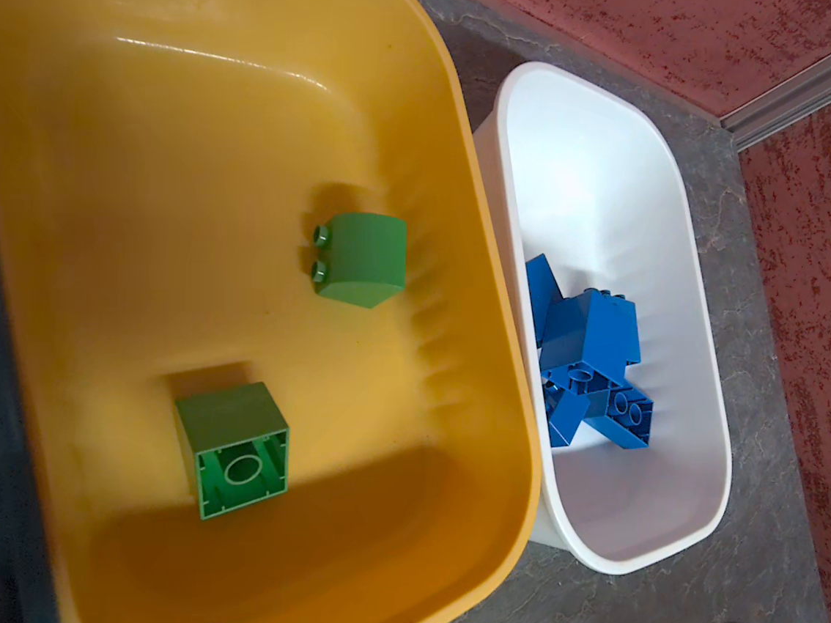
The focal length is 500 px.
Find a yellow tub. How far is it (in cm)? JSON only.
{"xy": [212, 90], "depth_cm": 21.4}
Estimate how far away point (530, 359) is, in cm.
21.7
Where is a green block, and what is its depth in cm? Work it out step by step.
Position in the image: (231, 426)
Edges: (224, 390), (250, 504)
Span in the image = √((250 − 224)² + (504 − 390)²) = 117 px
Actual span ≈ 4.1 cm
Depth = focal length × actual span ÷ span in the image = 500 × 4.1 ÷ 117 = 17.5 cm
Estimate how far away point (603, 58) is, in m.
0.447
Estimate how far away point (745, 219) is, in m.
0.538
